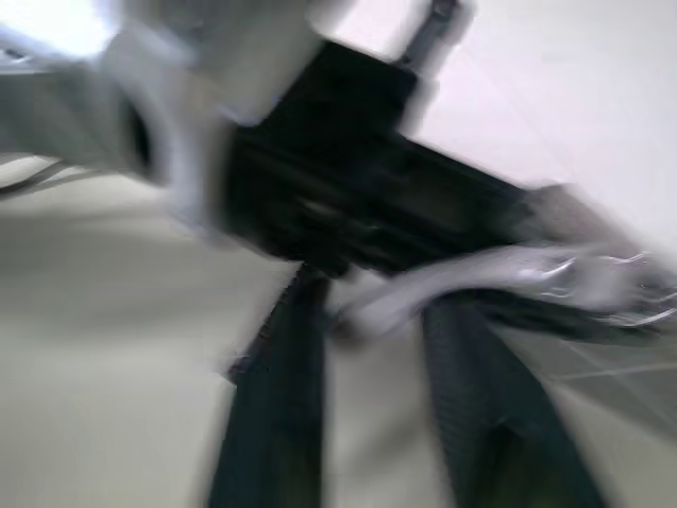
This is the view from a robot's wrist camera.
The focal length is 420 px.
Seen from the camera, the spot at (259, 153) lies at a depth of 3.4 inches.
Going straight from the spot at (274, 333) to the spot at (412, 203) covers 1.6 inches.
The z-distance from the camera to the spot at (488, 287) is 3.2 inches.
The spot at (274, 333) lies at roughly 2.9 inches from the camera.
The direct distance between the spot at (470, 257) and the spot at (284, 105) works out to 2.0 inches.
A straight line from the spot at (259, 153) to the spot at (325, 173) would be 0.6 inches long.
